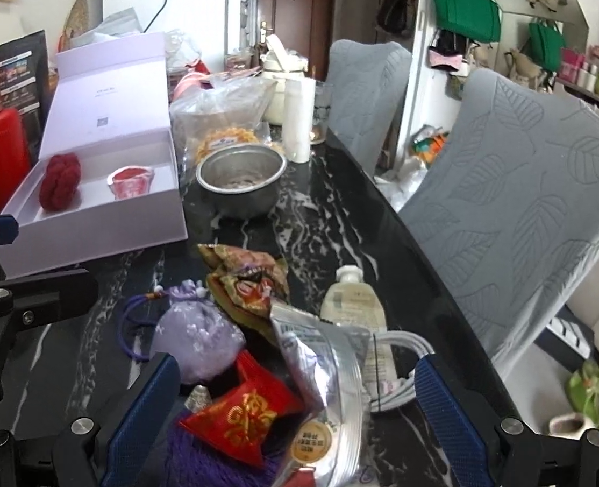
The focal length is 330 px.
### Depth estimate for the brocade pouch at (248, 289), please. Give it in cm. Number only.
20.8

### The lotion tube at (353, 305) or the lilac sachet at (197, 345), farther from camera?
lotion tube

### If I'm looking through this camera, how far away is the red sachet at (240, 421)? Give it in cm. Number only.
15.4

### Who's closer to the camera, the silver foil bag at (334, 413) or the red fuzzy ball at (60, 181)?
silver foil bag

### the depth at the point at (220, 237)? Give it in cm. Number only.
33.5

### Please report the distance between the lens and the red wedge packet at (131, 180). Give it in cm. Number only.
41.1

